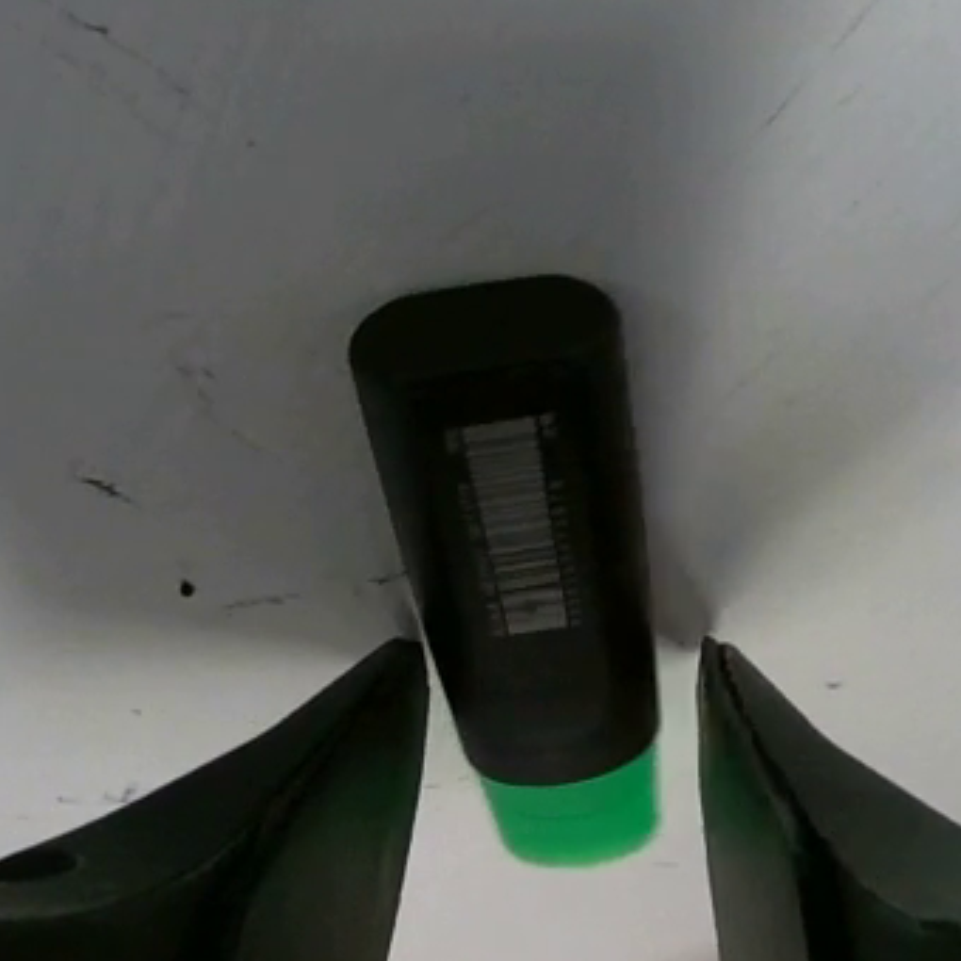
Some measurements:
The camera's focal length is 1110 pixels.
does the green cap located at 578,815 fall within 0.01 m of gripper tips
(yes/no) No
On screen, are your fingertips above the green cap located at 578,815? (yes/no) Yes
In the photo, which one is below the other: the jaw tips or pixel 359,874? Pixel 359,874
